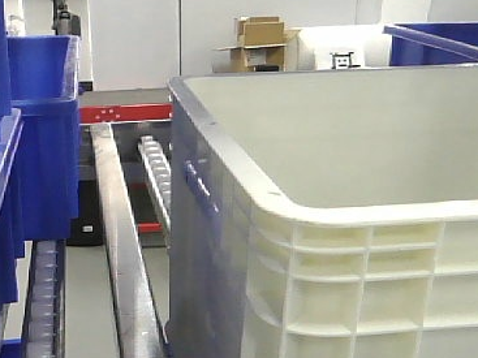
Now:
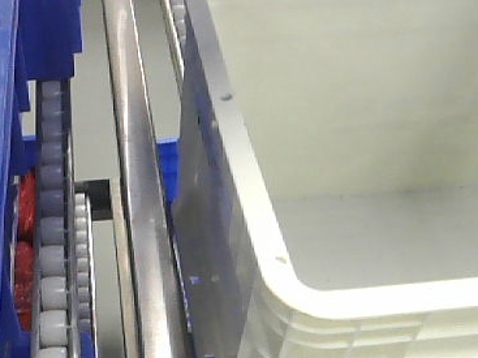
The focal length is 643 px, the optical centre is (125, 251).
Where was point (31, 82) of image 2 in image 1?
[28, 243]
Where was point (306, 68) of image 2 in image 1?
[288, 168]
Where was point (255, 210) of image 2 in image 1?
[245, 174]
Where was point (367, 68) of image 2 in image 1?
[346, 170]
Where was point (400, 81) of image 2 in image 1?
[379, 185]
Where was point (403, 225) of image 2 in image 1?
hidden
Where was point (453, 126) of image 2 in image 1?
hidden
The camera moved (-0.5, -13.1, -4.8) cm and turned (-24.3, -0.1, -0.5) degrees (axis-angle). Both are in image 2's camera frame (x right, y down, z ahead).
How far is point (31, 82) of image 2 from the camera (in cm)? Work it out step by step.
Match in image 1: (28, 243)
Lens distortion: small
Without the rotation = (28, 243) rotated by (24.3, 0.1, 0.5) degrees = (21, -50)
Shift in y = -50 − 82 = -132 px
Pixels from centre = -50 − 251 = -301 px
Depth = (focal length × move down − pixels from centre × move ahead) / shift = (643 × (-13.1) − (-301) × (-4.8)) / (-132) = (-8423.3 − 1444.8) / (-132) = -9868.1 / (-132) = 74.8 cm
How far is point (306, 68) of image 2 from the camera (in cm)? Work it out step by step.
Match in image 1: (288, 168)
Lens distortion: small
Without the rotation = (288, 168) rotated by (24.3, 0.1, 0.5) degrees = (318, -144)
Shift in y = -144 − 68 = -212 px
Pixels from centre = -144 − 251 = -395 px
Depth = (focal length × move down − pixels from centre × move ahead) / shift = (643 × (-13.1) − (-395) × (-4.8)) / (-212) = (-8423.3 − 1896) / (-212) = -10319.3 / (-212) = 48.7 cm
